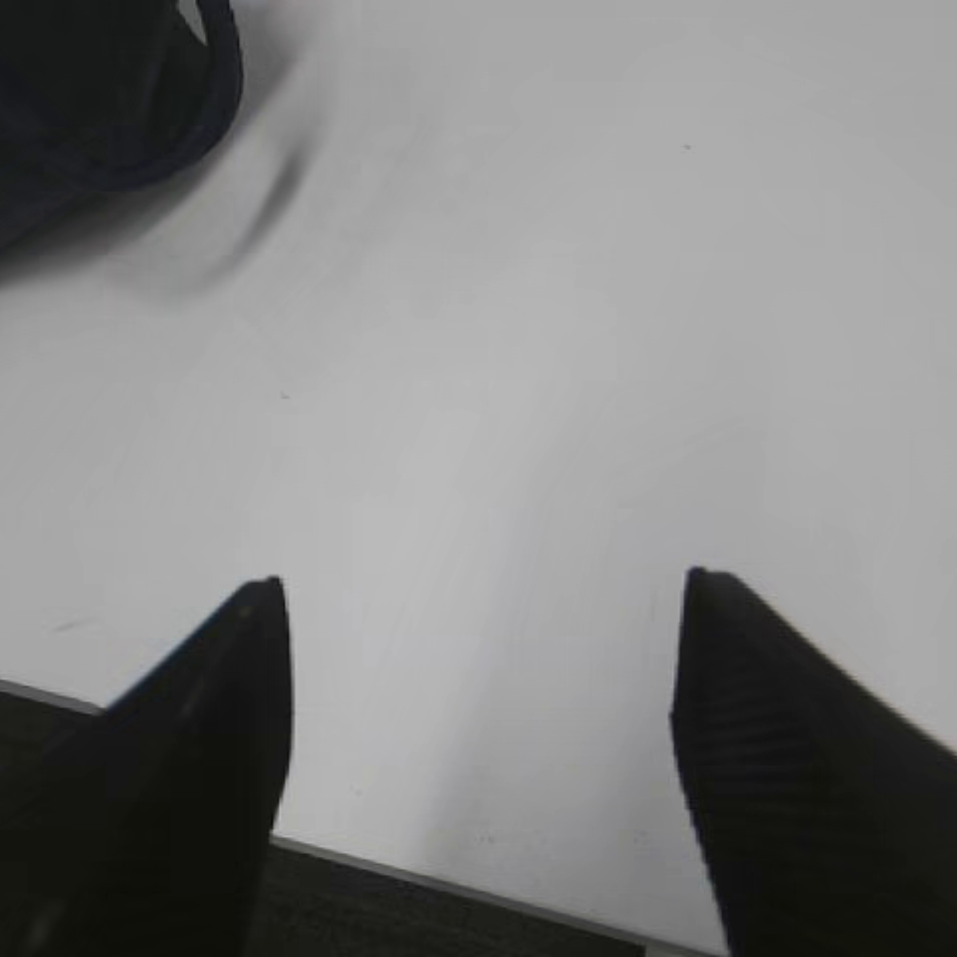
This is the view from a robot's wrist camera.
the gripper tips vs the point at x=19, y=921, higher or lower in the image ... Higher.
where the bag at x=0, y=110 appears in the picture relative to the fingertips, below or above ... Above.
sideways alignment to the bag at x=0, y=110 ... Left by 17 centimetres.
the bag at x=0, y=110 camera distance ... 37 centimetres.
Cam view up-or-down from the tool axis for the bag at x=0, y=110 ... Up.
